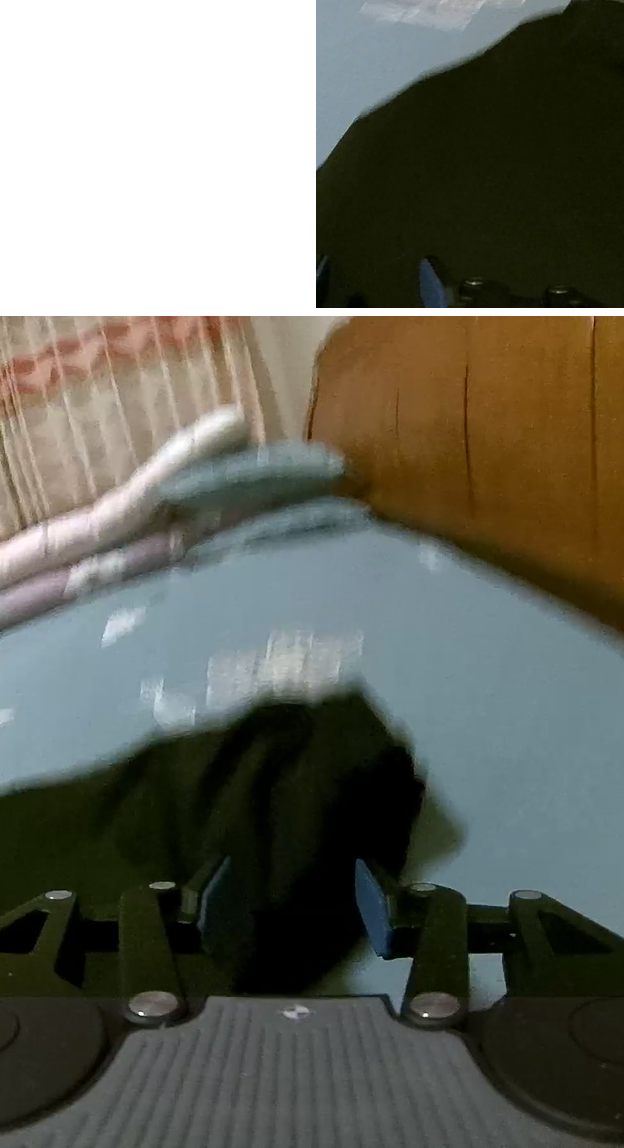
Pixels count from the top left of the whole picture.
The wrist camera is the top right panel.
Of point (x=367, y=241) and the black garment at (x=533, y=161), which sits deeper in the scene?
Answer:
The black garment at (x=533, y=161).
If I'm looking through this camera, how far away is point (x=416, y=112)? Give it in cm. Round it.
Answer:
~27 centimeters.
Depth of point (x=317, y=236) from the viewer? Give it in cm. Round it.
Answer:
~20 centimeters.
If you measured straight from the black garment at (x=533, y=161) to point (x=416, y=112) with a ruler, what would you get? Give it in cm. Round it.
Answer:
~9 centimeters.
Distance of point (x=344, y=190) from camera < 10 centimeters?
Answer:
No.
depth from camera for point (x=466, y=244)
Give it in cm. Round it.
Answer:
~21 centimeters.
